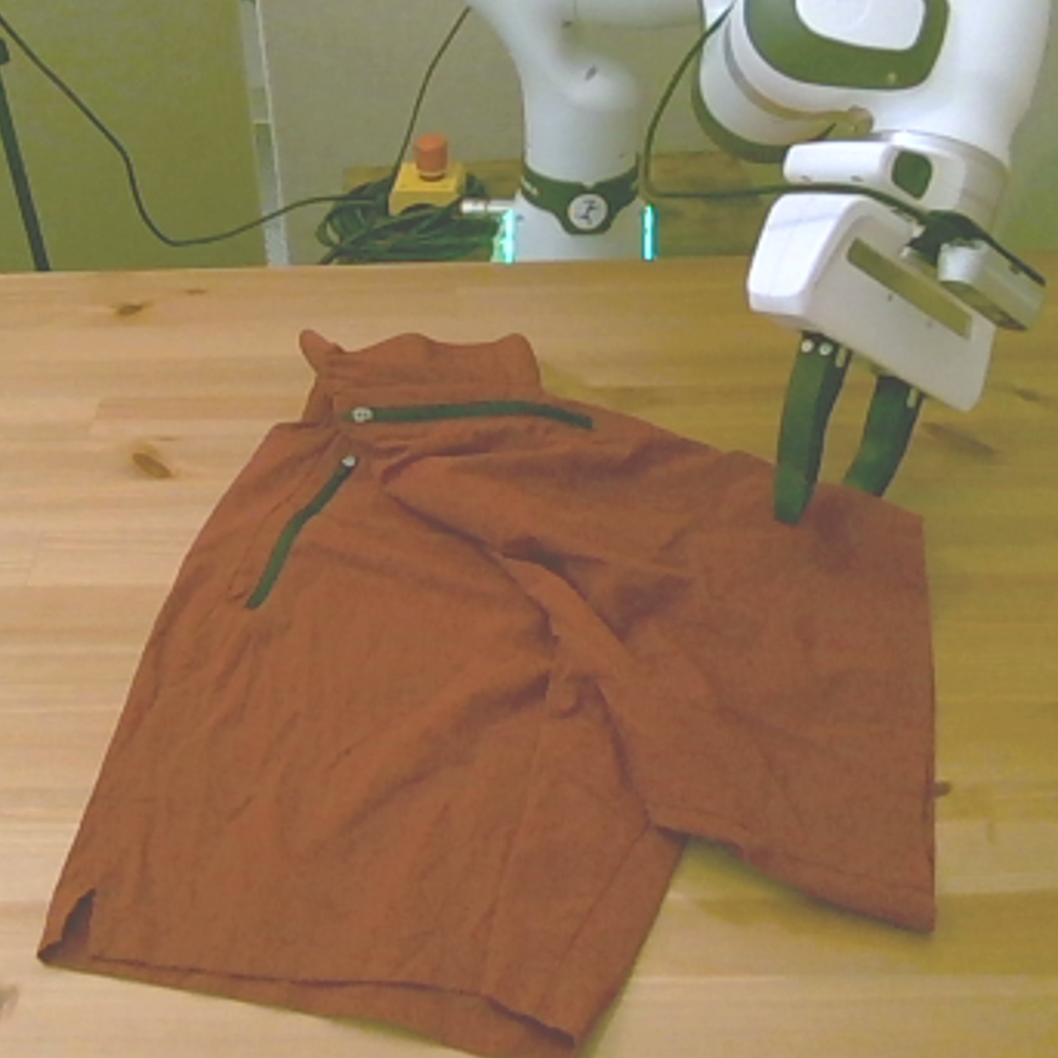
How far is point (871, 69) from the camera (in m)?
0.66
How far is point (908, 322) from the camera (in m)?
0.68
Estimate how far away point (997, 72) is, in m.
0.66
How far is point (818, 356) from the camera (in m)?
0.66
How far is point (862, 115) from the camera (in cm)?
69.6
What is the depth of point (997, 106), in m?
0.67
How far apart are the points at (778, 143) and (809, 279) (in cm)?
17.7
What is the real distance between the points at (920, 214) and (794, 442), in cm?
14.2
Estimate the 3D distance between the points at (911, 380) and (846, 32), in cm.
20.2
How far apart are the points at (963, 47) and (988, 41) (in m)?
0.01
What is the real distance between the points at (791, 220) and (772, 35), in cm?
10.9
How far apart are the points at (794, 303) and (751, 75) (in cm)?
15.1
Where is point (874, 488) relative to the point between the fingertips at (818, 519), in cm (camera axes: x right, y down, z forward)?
3.6, -1.6, 1.2
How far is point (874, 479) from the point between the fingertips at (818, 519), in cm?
4.5
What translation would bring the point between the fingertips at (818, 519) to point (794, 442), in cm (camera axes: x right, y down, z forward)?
-2.1, -4.5, -2.1
